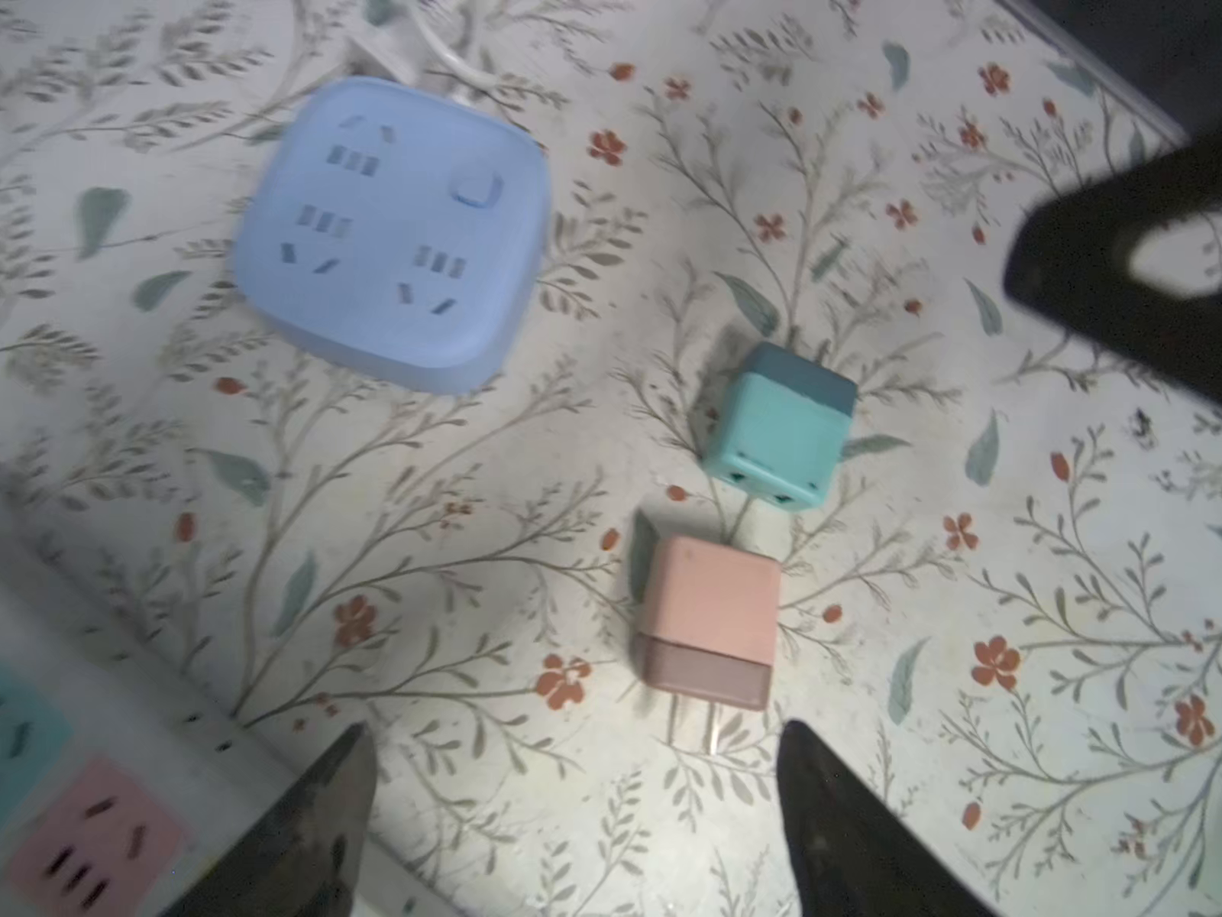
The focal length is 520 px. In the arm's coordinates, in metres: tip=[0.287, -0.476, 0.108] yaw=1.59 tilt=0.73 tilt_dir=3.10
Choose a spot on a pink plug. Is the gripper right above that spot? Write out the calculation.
Pink plug: pixel (710, 619)
Where the gripper would land: (553, 685)
Offset right in the image: about 0.049 m
Offset up in the image: about 0.021 m
Image right, in the arm's axes = (cos(yaw), sin(yaw)) = (cos(1.59), sin(1.59)) = (-0.019, 1.000)
Image up, in the arm's axes = (-sin(yaw), cos(yaw)) = (-1.000, -0.019)
Move = offset right * image right + offset up * image up = 0.049 * (-0.019, 1.000) + 0.021 * (-1.000, -0.019) = (-0.022, 0.049) m
Goal = tip + move = (0.287, -0.476) + (-0.022, 0.049) = (0.265, -0.427) m
Distance to move = sqrt((-0.022)^2 + 0.049^2) = 0.054 m
Lined up (within 0.02 m)? 0.054 >= 0.02, so no
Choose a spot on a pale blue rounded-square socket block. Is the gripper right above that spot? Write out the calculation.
Pale blue rounded-square socket block: pixel (396, 230)
Where the gripper would land: (553, 685)
Offset right in the image: about -0.057 m
Offset up in the image: about 0.143 m
Image right, in the arm's axes = (cos(yaw), sin(yaw)) = (cos(1.59), sin(1.59)) = (-0.019, 1.000)
Image up, in the arm's axes = (-sin(yaw), cos(yaw)) = (-1.000, -0.019)
Move = offset right * image right + offset up * image up = -0.057 * (-0.019, 1.000) + 0.143 * (-1.000, -0.019) = (-0.142, -0.060) m
Goal = tip + move = (0.287, -0.476) + (-0.142, -0.060) = (0.145, -0.536) m
Distance to move = sqrt((-0.142)^2 + (-0.060)^2) = 0.154 m
Lined up (within 0.02 m)? 0.154 >= 0.02, so no
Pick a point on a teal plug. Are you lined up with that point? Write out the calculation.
Teal plug: pixel (780, 426)
Where the gripper would land: (553, 685)
Offset right in the image: about 0.077 m
Offset up in the image: about 0.082 m
Image right, in the arm's axes = (cos(yaw), sin(yaw)) = (cos(1.59), sin(1.59)) = (-0.019, 1.000)
Image up, in the arm's axes = (-sin(yaw), cos(yaw)) = (-1.000, -0.019)
Move = offset right * image right + offset up * image up = 0.077 * (-0.019, 1.000) + 0.082 * (-1.000, -0.019) = (-0.083, 0.075) m
Goal = tip + move = (0.287, -0.476) + (-0.083, 0.075) = (0.204, -0.401) m
Distance to move = sqrt((-0.083)^2 + 0.075^2) = 0.112 m
Lined up (within 0.02 m)? 0.112 >= 0.02, so no
